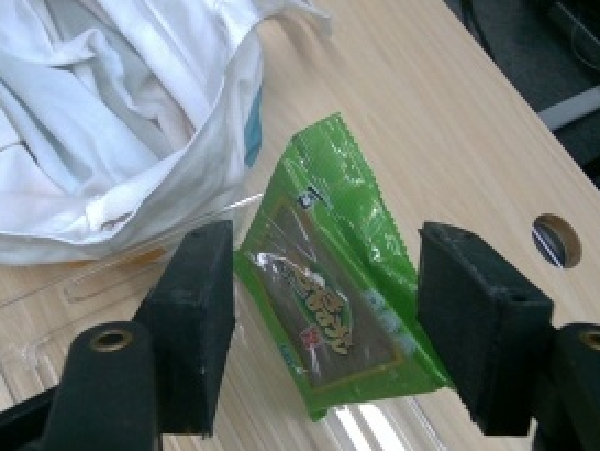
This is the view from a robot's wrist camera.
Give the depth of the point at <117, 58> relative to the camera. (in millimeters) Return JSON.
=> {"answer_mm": 314}
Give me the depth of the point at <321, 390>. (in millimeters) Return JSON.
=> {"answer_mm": 249}
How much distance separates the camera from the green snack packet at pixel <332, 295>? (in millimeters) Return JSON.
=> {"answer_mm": 201}
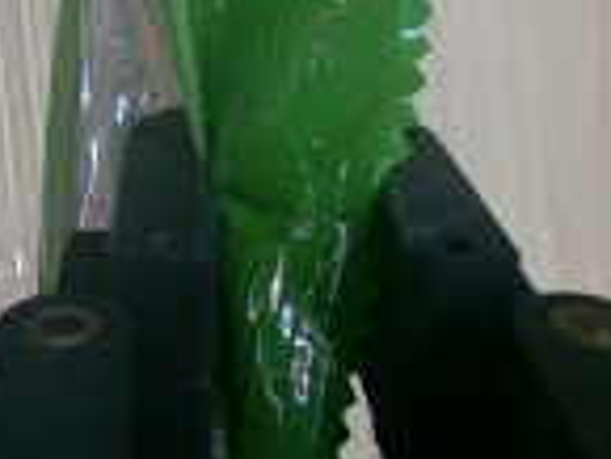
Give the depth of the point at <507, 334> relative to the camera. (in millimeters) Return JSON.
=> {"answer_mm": 77}
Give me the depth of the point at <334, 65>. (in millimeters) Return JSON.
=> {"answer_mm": 75}
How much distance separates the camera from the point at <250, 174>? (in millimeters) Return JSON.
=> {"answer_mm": 79}
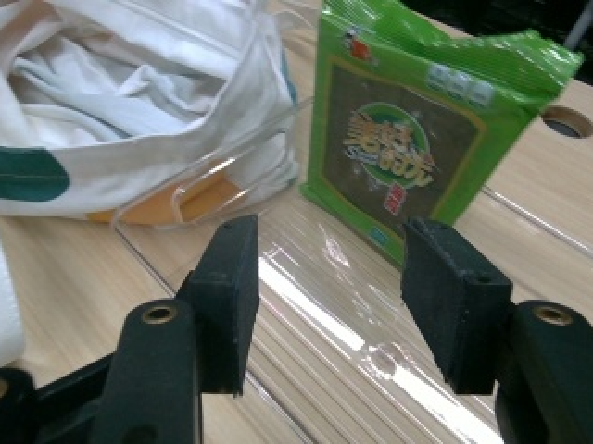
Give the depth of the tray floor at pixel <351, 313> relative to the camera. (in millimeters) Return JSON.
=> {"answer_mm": 247}
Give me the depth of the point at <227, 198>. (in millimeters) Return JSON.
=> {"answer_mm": 273}
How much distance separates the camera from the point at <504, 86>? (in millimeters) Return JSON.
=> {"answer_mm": 157}
